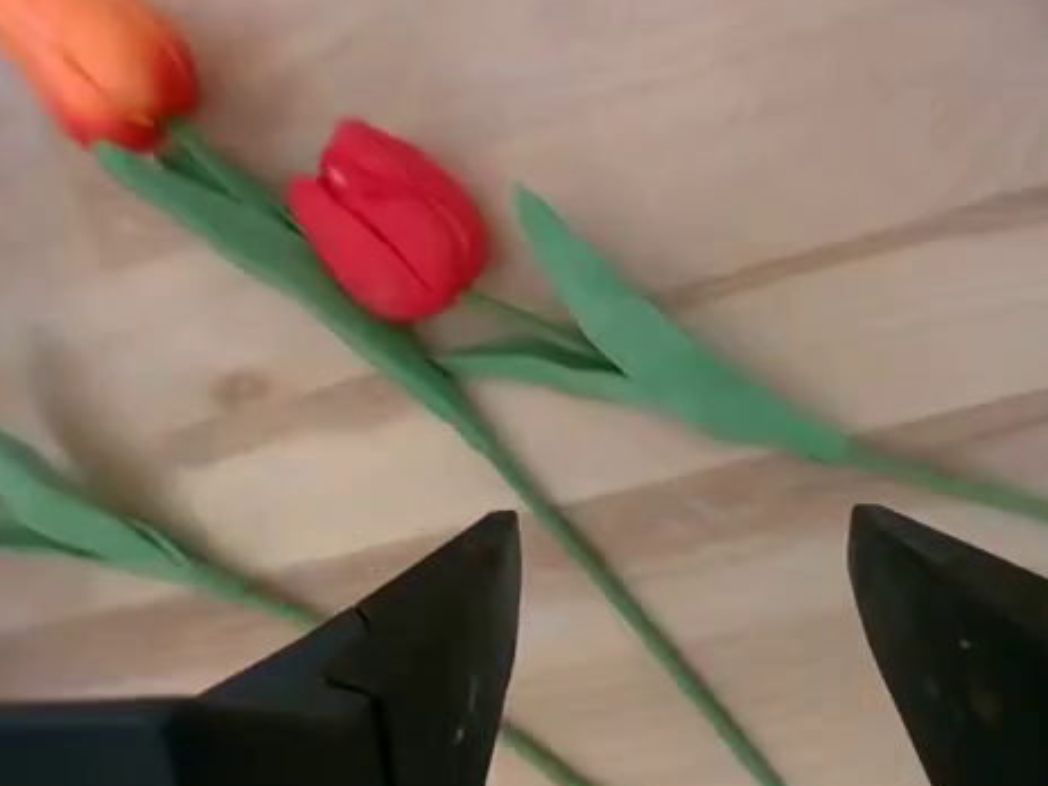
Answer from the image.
If the robot visits the red tulip at (387, 215) first and then the orange tulip at (95, 48), which way does it travel between them, left or right? Answer: Left
To crop this photo so the orange tulip at (95, 48) is cut out but the red tulip at (387, 215) stays in, which side should be trimmed: right or left? Answer: Left
Rejecting the object shown higher in the frame, which of the orange tulip at (95, 48) or the red tulip at (387, 215) would be chosen? Answer: The red tulip
